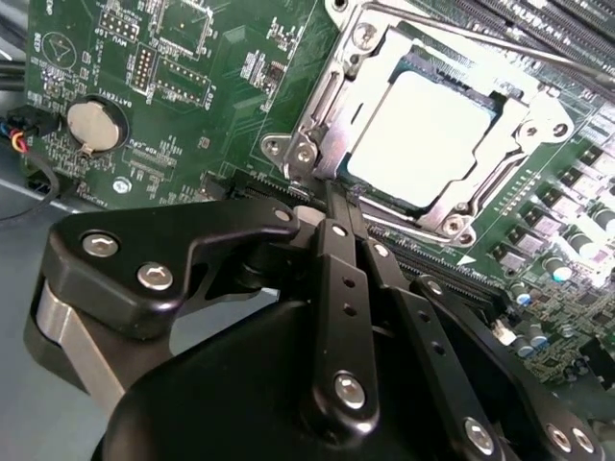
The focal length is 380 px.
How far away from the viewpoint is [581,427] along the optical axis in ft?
0.273

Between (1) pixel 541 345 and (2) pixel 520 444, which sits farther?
(1) pixel 541 345

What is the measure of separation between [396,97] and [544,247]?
101mm

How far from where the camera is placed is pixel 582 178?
14.4 centimetres

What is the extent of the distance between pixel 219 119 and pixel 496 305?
0.152m

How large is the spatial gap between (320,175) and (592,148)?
0.344 ft

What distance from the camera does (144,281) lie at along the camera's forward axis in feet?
0.228

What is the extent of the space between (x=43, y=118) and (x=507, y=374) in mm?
178

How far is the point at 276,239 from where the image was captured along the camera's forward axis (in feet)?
0.350

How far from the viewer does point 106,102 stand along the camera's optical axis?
0.145 m

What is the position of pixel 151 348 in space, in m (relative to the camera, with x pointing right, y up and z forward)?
(-0.029, -0.022, 0.070)

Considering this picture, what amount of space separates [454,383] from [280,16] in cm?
12.1

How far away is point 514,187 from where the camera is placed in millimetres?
155

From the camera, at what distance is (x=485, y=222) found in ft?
0.541

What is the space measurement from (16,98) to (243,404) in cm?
17.5

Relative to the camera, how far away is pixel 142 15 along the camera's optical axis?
0.130 metres

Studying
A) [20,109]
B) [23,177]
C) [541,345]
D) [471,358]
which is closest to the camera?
[471,358]

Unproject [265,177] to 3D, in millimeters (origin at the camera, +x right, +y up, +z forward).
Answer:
(-17, 21, 160)

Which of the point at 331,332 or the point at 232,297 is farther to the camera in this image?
the point at 232,297

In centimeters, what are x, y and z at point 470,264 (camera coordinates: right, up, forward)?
(7.7, -1.7, 17.8)

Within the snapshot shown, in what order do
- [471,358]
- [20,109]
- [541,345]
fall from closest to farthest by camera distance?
[471,358] < [20,109] < [541,345]

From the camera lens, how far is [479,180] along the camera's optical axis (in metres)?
0.149

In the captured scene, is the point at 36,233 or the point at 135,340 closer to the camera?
the point at 135,340
